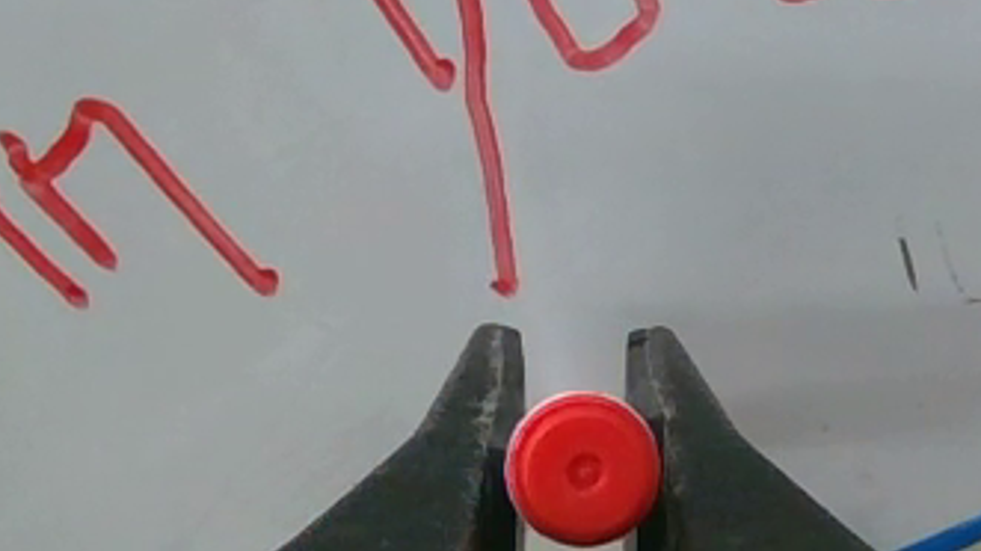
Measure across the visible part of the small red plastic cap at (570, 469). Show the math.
Actual size: about 1.2 cm
Edges: (505, 469), (659, 469)
Apparent size = 659 - 505 = 154 px
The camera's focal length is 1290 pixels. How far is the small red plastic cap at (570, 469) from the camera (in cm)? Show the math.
Depth = focal length * actual size / apparent size = 1290 * 1.2 / 154 = 10.1 cm
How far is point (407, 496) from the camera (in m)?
0.097
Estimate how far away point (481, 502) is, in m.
0.097
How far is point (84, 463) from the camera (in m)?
0.203
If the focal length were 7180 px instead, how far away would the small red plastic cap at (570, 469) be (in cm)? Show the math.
Depth = focal length * actual size / apparent size = 7180 * 1.2 / 154 = 55.9 cm
